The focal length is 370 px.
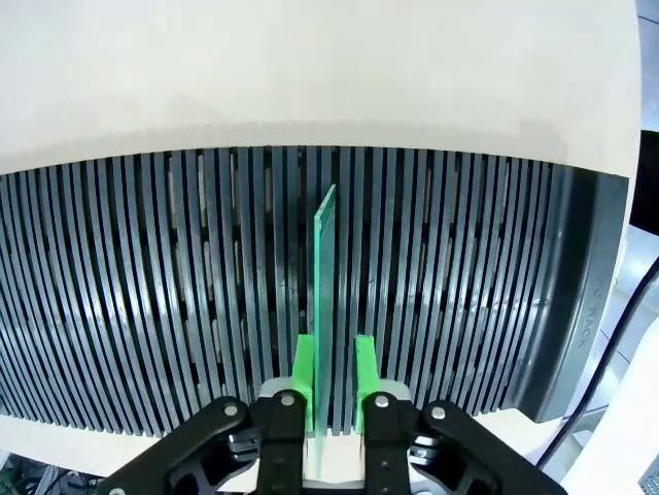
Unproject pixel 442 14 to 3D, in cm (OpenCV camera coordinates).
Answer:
(6.4, -13.6, 16.8)

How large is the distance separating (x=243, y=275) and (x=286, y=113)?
8.6 cm

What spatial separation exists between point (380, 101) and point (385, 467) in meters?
0.17

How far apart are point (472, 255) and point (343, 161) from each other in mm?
90

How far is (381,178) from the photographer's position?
0.567ft

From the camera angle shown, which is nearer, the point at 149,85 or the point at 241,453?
the point at 241,453

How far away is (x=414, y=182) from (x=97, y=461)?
12.80 inches

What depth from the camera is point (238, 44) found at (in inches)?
6.42

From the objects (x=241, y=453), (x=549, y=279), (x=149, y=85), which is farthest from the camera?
(x=549, y=279)

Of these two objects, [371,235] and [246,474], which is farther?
[246,474]

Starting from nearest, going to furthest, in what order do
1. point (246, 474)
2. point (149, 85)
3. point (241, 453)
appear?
point (241, 453) → point (149, 85) → point (246, 474)

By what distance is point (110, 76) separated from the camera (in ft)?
0.52

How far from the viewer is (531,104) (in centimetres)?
19.1

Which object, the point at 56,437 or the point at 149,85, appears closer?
the point at 149,85

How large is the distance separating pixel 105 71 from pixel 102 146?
0.139ft

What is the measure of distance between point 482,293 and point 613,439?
1.329 feet

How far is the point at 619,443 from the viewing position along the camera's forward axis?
360mm

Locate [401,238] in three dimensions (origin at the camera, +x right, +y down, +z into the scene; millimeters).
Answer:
(37, -10, 185)

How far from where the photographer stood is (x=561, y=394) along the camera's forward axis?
21.1 cm

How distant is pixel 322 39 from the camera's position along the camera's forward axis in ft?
0.55

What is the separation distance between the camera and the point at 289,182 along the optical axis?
16.8 cm

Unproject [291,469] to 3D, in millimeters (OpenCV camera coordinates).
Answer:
(-9, 49, 75)

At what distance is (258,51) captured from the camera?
0.544ft
